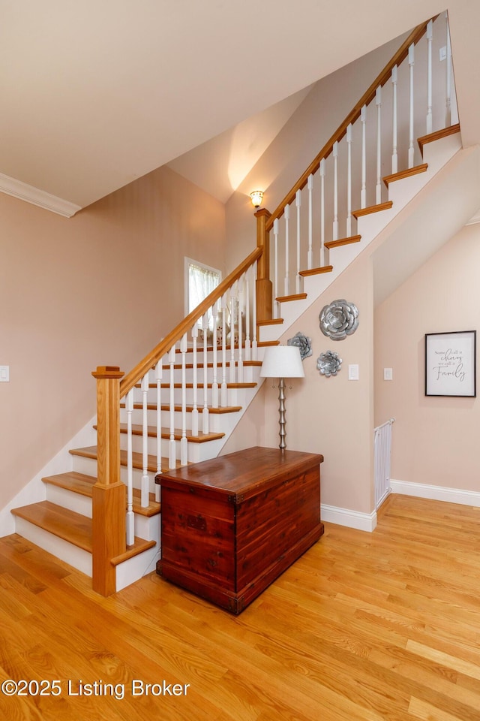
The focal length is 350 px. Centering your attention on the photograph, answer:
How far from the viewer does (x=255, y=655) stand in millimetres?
1416

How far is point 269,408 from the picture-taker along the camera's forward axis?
9.83ft

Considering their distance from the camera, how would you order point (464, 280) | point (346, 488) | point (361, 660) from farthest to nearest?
point (464, 280), point (346, 488), point (361, 660)

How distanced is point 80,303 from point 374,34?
8.70ft

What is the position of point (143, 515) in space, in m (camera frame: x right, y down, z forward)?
(-0.55, 0.89, 2.03)

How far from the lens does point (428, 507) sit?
3023 millimetres

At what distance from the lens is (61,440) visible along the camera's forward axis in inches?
114

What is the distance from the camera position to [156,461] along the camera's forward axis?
2.45 m

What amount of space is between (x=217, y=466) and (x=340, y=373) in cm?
115

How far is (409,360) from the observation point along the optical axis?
3.41 m

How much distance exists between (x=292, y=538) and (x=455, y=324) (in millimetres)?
2381

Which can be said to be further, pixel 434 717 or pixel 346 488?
pixel 346 488

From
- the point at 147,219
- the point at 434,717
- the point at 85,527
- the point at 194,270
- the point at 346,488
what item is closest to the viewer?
the point at 434,717

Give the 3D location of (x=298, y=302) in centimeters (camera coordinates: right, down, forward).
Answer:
(47, -47, 288)

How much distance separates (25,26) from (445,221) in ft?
9.57

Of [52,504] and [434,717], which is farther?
[52,504]

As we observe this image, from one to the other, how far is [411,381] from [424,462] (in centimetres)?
75

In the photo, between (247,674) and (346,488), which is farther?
(346,488)

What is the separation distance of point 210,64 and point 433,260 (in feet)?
8.39

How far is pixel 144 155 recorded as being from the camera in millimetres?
2254

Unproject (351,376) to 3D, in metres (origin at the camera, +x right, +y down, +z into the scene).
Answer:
(0.82, 0.12, 2.59)

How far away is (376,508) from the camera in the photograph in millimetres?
2793

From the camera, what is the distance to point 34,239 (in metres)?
2.73
